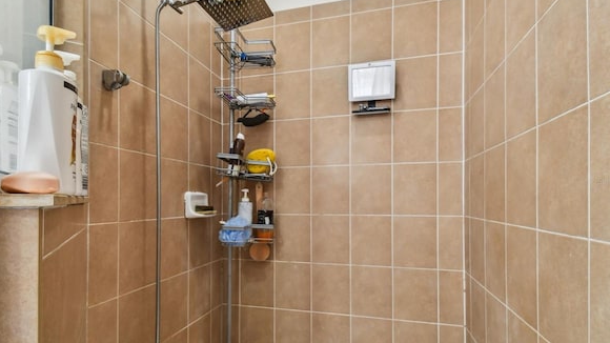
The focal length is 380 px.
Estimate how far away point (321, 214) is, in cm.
160.6
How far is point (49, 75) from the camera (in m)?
0.631
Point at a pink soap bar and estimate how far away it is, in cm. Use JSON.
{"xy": [31, 183], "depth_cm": 55.8}
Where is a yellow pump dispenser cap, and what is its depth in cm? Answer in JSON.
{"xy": [51, 43], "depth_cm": 68.2}
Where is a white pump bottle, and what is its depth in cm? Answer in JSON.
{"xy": [47, 114], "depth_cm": 62.8}
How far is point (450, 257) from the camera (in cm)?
146.4
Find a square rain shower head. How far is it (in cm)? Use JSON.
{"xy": [236, 5], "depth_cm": 120.5}
